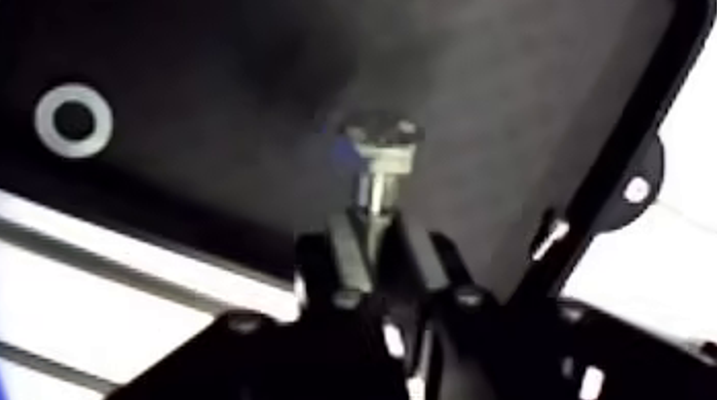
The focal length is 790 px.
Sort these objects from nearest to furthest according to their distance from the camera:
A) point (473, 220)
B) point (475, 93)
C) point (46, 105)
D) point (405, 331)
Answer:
point (405, 331) < point (46, 105) < point (475, 93) < point (473, 220)

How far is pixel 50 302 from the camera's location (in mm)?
256

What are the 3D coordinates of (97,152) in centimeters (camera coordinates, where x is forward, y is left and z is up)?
(22.9, 7.9, 1.4)

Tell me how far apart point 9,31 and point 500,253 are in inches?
6.85

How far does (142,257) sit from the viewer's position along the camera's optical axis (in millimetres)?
254

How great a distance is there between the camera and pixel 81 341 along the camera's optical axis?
265 millimetres

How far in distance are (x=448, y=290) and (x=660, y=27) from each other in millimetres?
148

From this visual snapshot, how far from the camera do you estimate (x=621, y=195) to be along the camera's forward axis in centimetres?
26.0

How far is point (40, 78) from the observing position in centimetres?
21.5

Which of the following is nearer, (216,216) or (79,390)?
(216,216)

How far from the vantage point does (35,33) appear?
8.22 inches

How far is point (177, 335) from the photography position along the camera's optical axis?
0.270 metres

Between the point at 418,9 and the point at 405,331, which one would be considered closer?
the point at 405,331

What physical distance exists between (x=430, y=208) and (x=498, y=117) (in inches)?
1.45

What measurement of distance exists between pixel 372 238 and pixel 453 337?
4.5 centimetres

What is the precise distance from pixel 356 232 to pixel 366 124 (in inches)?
0.91

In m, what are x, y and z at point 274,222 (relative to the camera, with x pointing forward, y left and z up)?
(0.251, 0.027, -0.007)

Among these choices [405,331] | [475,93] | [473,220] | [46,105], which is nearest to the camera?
[405,331]

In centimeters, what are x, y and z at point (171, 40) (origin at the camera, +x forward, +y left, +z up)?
(21.8, 5.3, 4.6)

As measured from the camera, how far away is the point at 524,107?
0.247 m

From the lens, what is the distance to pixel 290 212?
25.0 centimetres

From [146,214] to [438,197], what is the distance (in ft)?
0.305
